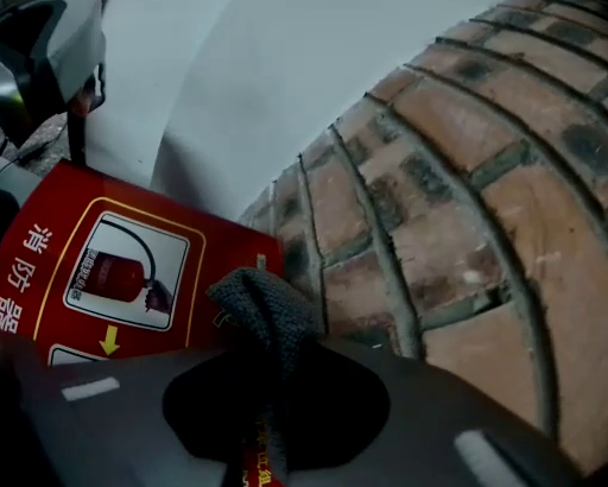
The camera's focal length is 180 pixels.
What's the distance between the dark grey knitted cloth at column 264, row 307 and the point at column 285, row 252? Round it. 0.11 meters.
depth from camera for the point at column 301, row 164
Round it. 0.23 meters.
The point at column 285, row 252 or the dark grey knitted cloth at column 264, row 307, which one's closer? The dark grey knitted cloth at column 264, row 307.
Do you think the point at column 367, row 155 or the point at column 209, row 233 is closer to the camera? The point at column 209, row 233.
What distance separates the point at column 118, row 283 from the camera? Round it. 0.07 meters.
